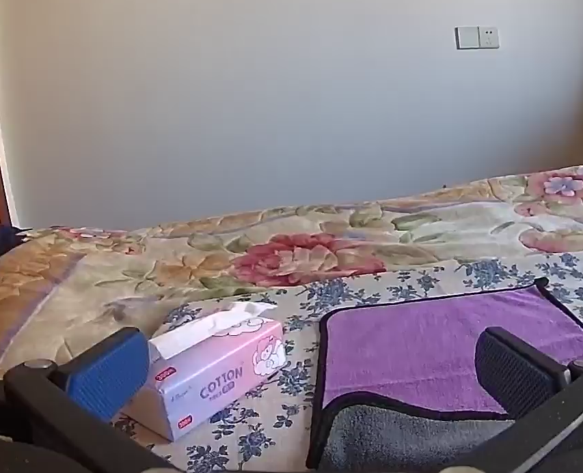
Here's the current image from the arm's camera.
1. What is the depth value of the bed at (448, 220)?
Options: 2.0ft | 3.2ft
3.2ft
2. How much farther than the tissue box at (219, 373) is the purple towel at (434, 348) from the camera, in feet?
0.2ft.
3. Which one is closer to the lens, the spot at pixel (426, 335) or the spot at pixel (111, 72), in this image?
Options: the spot at pixel (111, 72) | the spot at pixel (426, 335)
the spot at pixel (426, 335)
4. Camera-to-spot at pixel (514, 52) range?
Options: 1.8ft | 3.2ft | 5.5ft | 9.5ft
5.5ft
5. Given the spot at pixel (519, 245) and the spot at pixel (428, 144), return the one closer to the camera.
Options: the spot at pixel (519, 245) | the spot at pixel (428, 144)
the spot at pixel (519, 245)
6. Roughly how far is the spot at pixel (458, 89) from the tissue box at (219, 373) in the actual scene?
Options: 2.7ft | 5.2ft
5.2ft
